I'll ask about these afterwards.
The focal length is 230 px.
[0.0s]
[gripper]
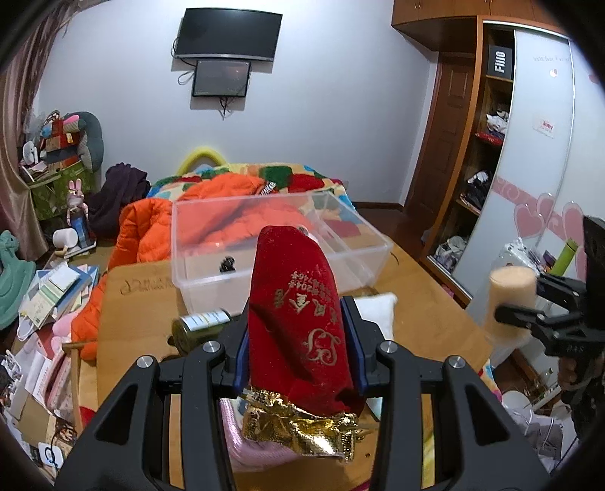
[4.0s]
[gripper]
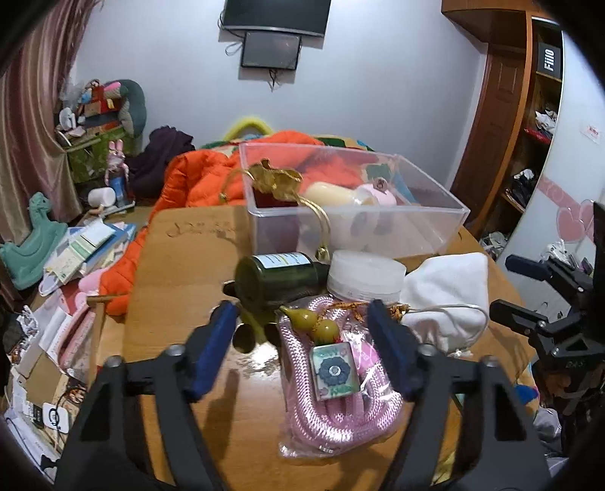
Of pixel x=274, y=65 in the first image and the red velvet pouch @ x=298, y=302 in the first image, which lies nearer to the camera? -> The red velvet pouch @ x=298, y=302 in the first image.
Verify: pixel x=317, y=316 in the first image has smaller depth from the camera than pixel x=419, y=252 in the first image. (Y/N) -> Y.
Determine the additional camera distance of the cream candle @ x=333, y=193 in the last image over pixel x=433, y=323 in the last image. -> About 0.09m.
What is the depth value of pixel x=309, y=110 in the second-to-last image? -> About 1.70m.
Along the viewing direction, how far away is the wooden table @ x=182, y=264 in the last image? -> About 0.20m.
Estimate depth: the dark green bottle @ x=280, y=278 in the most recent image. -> About 0.16m.
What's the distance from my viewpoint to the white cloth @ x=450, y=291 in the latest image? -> About 0.15m.
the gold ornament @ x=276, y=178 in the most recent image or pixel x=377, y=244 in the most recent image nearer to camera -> The gold ornament @ x=276, y=178 in the most recent image.
